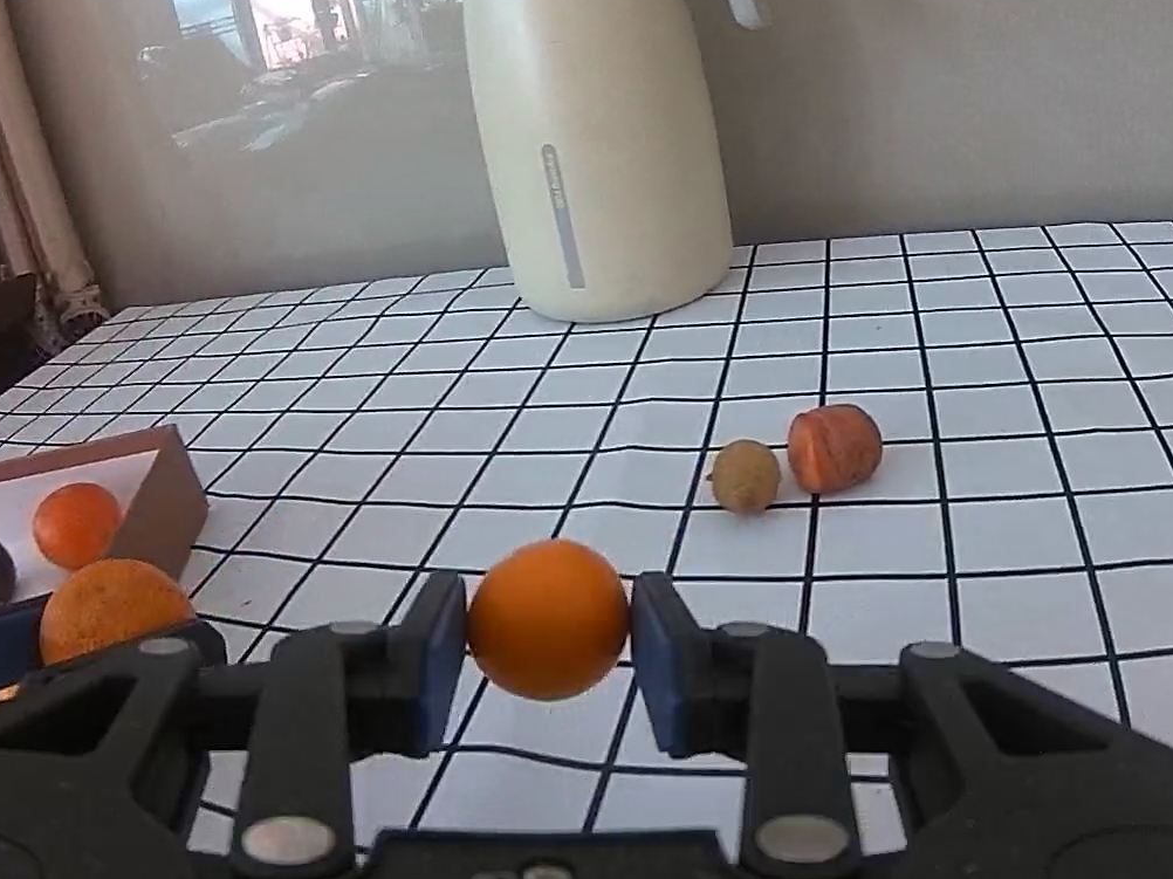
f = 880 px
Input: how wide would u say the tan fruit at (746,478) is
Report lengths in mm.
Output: ~25 mm
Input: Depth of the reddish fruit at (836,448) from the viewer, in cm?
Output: ~29 cm
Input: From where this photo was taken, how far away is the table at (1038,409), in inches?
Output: ~12 in
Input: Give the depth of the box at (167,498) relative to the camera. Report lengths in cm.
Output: ~34 cm
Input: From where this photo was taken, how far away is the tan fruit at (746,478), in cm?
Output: ~29 cm
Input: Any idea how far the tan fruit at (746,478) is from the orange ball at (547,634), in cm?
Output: ~18 cm
